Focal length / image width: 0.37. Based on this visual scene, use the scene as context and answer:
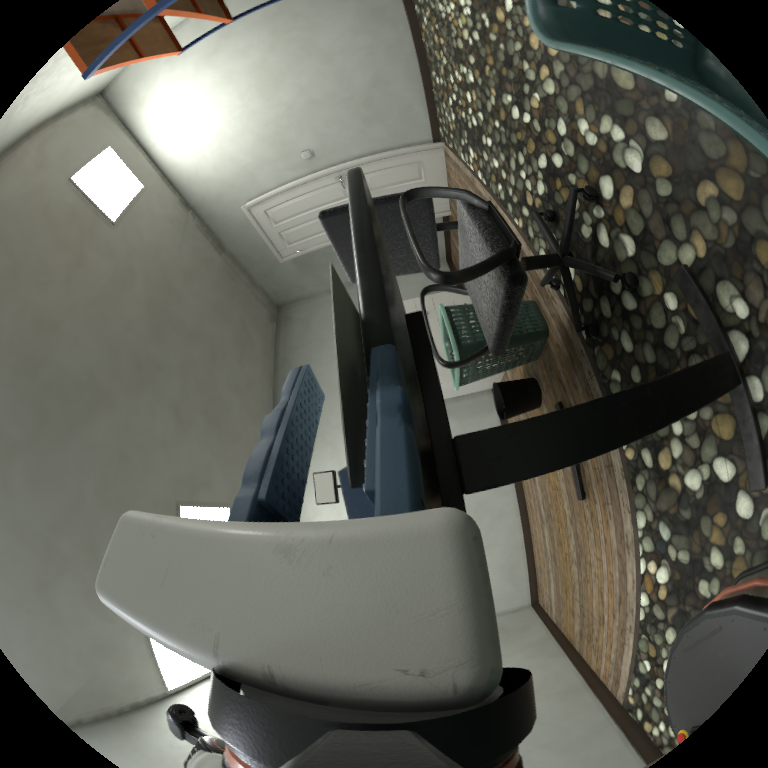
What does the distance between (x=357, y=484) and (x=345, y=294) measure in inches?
3.90

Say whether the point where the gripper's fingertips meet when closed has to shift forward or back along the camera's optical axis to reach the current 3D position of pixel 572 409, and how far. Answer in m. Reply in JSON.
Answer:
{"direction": "forward", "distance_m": 0.192}

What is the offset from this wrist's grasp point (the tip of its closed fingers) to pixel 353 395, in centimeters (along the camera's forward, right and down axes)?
(-1.6, -0.9, 1.3)

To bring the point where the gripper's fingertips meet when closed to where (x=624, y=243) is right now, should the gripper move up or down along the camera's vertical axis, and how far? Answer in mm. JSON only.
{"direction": "up", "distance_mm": 422}

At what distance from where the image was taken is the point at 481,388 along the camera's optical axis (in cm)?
269.9

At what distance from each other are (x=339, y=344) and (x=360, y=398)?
29mm

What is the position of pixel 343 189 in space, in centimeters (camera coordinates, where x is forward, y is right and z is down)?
(226.8, -39.5, -189.6)

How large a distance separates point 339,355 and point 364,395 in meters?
0.03

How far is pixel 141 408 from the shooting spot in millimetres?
1439

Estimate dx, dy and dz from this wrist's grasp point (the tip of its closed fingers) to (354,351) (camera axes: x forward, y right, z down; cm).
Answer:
(0.4, -1.1, -0.8)

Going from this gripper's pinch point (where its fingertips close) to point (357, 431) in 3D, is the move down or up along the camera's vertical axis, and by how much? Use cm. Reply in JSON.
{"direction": "down", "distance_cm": 2.8}

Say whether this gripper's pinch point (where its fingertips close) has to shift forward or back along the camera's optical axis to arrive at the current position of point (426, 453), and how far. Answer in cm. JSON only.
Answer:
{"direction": "forward", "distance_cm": 8.2}

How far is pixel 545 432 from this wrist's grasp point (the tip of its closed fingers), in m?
0.30

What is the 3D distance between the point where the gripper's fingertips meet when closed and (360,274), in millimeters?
83

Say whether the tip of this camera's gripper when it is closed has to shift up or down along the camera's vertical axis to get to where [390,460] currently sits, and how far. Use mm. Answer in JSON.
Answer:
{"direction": "down", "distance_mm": 30}

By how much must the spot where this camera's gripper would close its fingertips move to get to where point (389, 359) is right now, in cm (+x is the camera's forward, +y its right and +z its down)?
(-1.9, 0.6, -0.2)

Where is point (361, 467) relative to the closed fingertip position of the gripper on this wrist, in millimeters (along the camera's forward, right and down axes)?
(-28, -5, 42)

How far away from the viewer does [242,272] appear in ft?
9.98

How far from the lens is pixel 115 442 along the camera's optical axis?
1.16 m

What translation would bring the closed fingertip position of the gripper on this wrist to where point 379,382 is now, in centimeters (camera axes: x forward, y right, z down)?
(-3.0, 0.2, 0.8)
